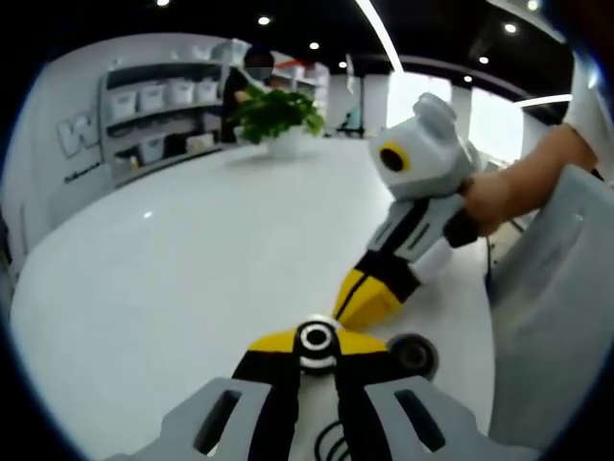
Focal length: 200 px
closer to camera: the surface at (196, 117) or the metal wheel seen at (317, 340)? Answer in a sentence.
The surface at (196, 117) and the metal wheel seen at (317, 340) differ in depth, and the closer of them is the metal wheel seen at (317, 340).
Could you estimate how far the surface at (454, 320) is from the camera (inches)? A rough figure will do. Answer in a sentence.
The surface at (454, 320) appears at a camera distance of 6 inches.
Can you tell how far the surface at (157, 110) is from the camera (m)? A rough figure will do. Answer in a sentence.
In this image, the depth of the surface at (157, 110) is roughly 1.22 meters.
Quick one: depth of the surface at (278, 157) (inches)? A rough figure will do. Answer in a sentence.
From the viewpoint of this photo, the surface at (278, 157) is 29 inches away.
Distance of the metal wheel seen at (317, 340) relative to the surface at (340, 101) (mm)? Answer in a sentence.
The vector from the surface at (340, 101) to the metal wheel seen at (317, 340) has a length of 5364 millimeters.
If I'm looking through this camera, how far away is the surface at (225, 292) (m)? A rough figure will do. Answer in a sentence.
Looking through the camera, the surface at (225, 292) is about 0.18 meters away.
